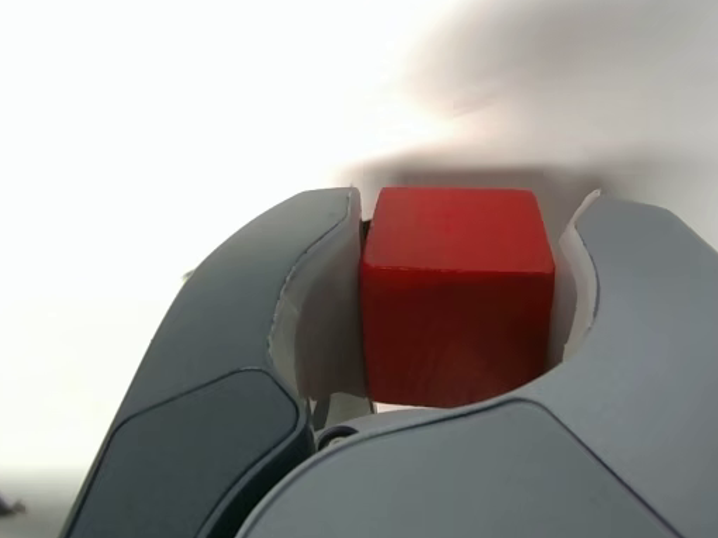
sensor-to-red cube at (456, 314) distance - 11.8 cm
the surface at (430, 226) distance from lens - 12.8 cm
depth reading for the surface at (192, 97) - 17.2 cm
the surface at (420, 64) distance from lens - 15.8 cm
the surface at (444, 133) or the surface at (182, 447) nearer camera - the surface at (182, 447)
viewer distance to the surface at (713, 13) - 14.2 cm
